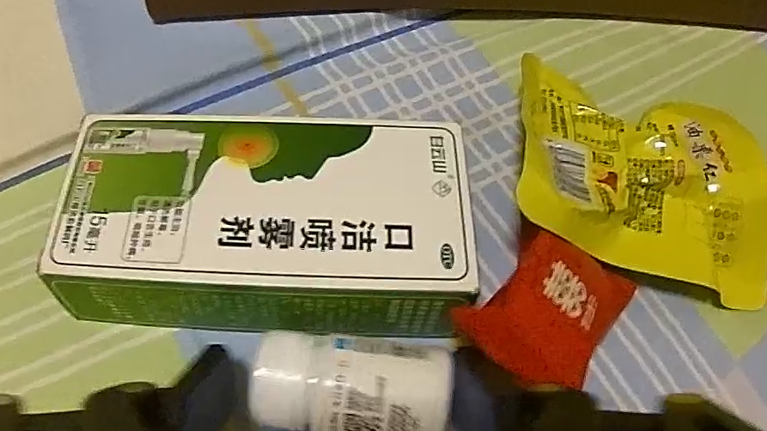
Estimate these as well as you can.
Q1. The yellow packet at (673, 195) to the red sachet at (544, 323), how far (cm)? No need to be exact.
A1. About 7 centimeters, straight-line.

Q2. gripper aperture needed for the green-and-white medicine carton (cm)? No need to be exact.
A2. Maybe 6 centimeters.

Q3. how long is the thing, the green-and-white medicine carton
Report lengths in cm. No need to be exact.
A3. Roughly 11 centimeters at its longest.

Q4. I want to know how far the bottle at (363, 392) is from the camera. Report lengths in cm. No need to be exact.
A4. Somewhere near 14 centimeters.

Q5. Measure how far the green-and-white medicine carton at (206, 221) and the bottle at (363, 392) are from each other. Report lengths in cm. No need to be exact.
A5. Best guess: 6 centimeters.

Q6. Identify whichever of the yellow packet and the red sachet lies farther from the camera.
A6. That's the yellow packet.

